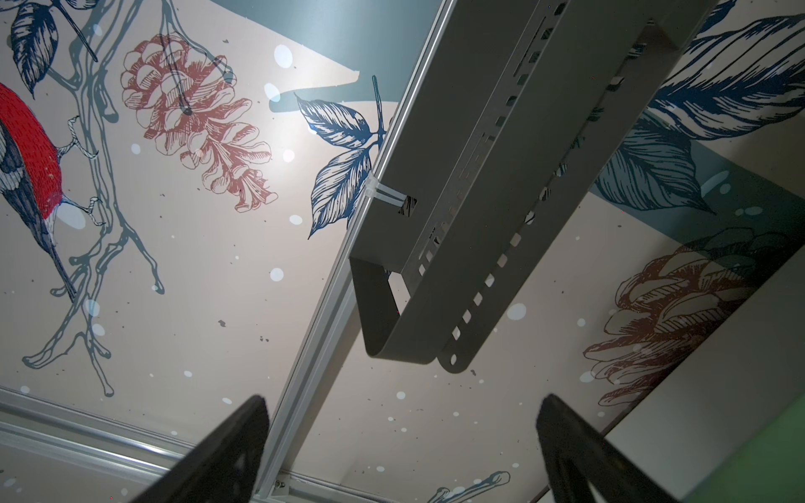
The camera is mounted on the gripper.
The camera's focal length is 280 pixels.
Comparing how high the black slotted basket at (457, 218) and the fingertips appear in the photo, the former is higher.
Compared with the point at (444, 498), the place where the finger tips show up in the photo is higher.
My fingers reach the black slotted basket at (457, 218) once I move 0.027 m to the right, 0.041 m up and 0.056 m forward.
